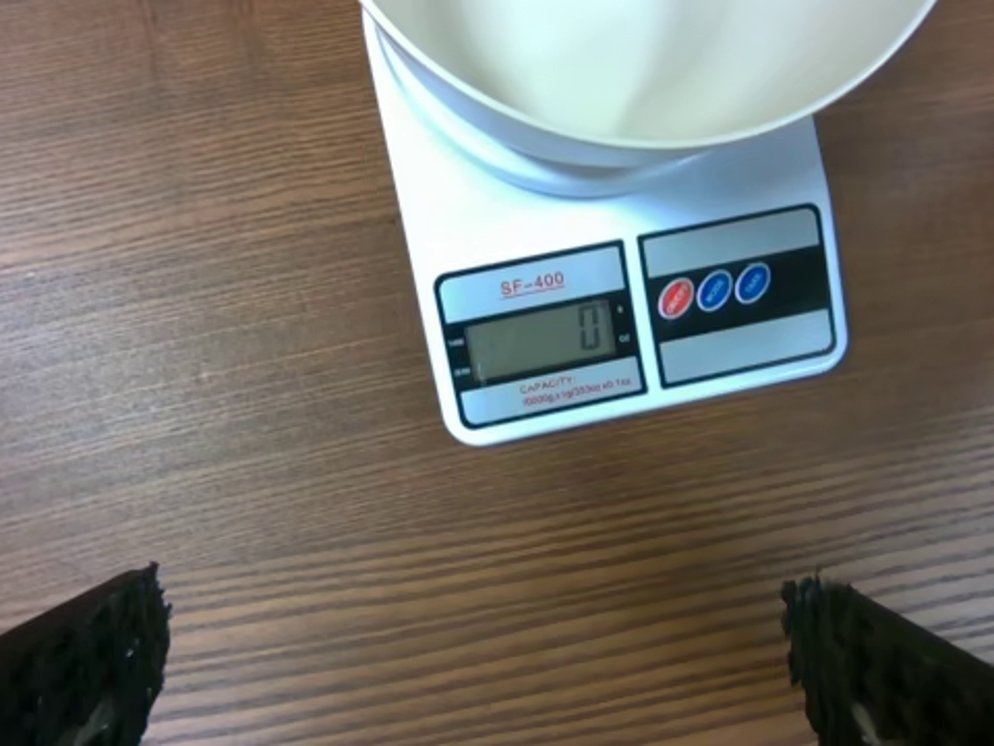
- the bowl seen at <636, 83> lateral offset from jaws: Right: 0.047 m.
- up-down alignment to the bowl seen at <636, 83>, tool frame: Up: 0.061 m.
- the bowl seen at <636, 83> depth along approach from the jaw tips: 0.168 m.
